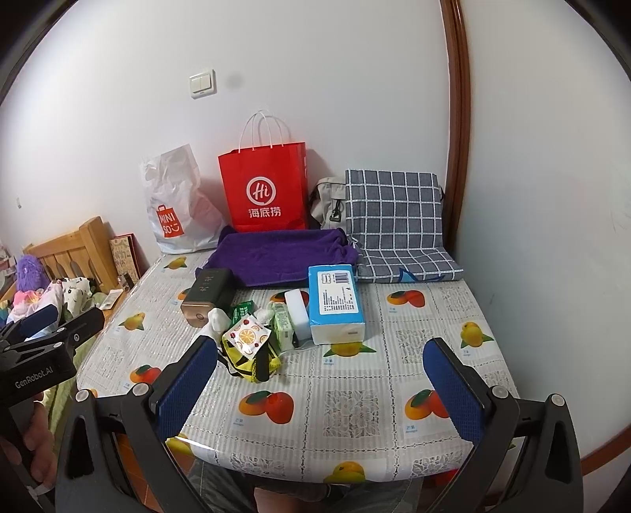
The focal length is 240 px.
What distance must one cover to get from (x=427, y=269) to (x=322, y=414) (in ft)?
1.262

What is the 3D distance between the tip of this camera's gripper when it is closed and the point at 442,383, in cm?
6.8

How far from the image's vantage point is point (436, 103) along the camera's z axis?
1.900 feet

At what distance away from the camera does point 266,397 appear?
1.063 feet

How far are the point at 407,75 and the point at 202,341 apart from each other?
829 millimetres

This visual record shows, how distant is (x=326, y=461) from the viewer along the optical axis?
0.796ft

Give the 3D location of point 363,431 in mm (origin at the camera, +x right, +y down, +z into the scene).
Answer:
(58, 224, 275)

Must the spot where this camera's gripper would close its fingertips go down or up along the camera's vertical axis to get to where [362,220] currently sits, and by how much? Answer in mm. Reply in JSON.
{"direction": "up", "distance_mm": 159}

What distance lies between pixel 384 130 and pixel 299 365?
2.245 feet

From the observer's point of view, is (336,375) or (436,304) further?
(436,304)

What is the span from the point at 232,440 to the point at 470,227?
824 mm

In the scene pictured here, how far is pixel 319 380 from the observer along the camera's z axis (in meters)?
0.350

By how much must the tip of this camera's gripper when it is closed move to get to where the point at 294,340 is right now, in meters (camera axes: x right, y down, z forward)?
(-0.045, 0.083, 0.261)

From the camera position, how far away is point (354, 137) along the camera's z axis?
0.662 m

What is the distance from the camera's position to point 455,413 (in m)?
0.070

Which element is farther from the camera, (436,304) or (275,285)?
(275,285)

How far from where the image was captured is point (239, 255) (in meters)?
0.643

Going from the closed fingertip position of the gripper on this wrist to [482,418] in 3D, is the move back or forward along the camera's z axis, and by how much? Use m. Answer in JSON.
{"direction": "back", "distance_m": 0.075}

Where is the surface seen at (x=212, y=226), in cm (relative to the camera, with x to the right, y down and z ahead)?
(-32.2, -12.6, 66.6)

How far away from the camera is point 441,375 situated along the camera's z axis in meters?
0.087

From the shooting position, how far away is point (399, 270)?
1.725 ft

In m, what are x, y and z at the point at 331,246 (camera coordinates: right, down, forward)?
(0.029, -0.058, 0.631)

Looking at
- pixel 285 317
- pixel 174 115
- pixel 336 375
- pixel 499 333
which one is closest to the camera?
pixel 336 375

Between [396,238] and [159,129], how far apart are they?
2.841ft

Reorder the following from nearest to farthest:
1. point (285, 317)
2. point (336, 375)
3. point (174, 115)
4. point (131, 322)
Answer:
point (336, 375) → point (285, 317) → point (131, 322) → point (174, 115)

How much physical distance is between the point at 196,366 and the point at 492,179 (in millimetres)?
738
